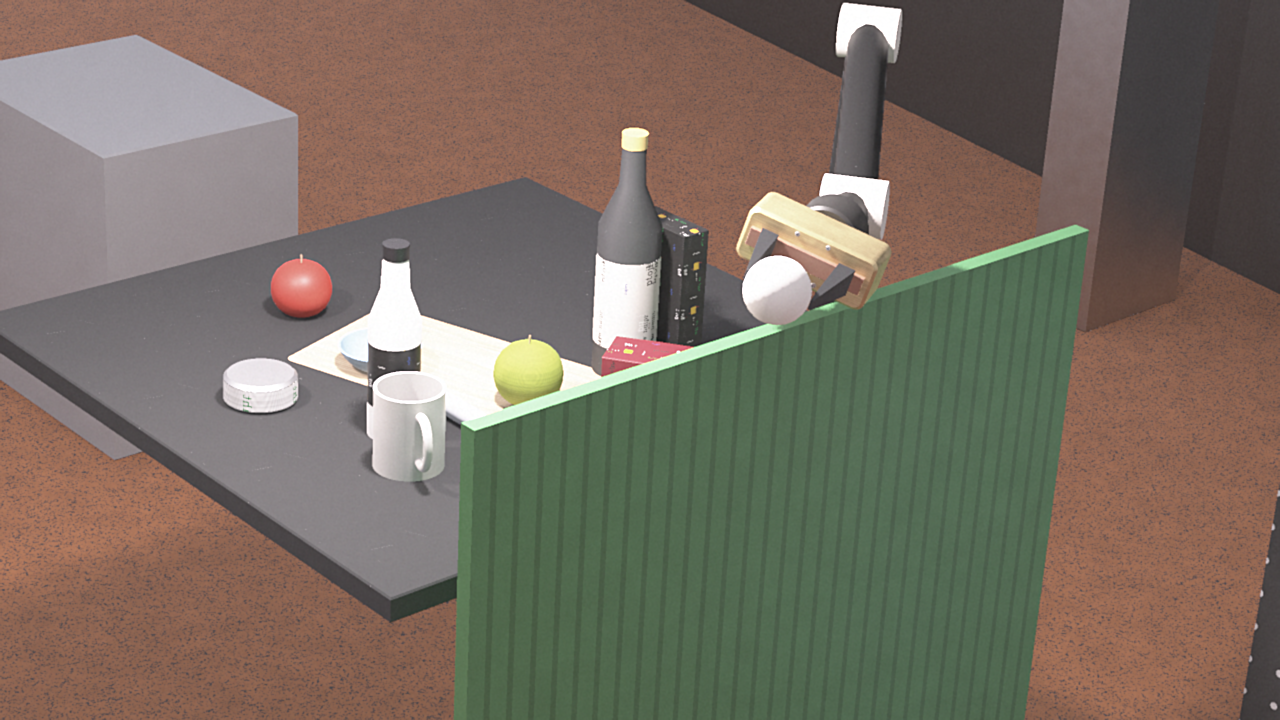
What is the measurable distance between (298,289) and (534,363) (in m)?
0.369

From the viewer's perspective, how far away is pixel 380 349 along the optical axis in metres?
2.930

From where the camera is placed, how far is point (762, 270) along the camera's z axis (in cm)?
254.7

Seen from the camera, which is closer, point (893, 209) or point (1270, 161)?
point (1270, 161)

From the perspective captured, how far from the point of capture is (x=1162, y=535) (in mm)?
4704

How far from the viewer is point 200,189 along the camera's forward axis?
15.321ft

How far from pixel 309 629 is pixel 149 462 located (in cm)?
65.9

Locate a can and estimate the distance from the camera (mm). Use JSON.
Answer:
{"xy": [260, 386], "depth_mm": 3011}

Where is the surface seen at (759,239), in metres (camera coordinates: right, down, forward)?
(0.119, -0.120, 2.630)

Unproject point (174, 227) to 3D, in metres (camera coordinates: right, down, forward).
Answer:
(-0.821, -0.234, 4.661)

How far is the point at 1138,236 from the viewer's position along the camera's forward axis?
216.79 inches

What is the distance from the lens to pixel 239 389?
301.2 centimetres

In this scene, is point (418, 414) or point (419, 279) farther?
point (419, 279)

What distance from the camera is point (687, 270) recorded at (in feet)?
10.306

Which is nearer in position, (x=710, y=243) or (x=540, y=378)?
(x=540, y=378)

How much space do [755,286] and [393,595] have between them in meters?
0.489

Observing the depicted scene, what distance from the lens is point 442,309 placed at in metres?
3.321

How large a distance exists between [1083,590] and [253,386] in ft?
6.398
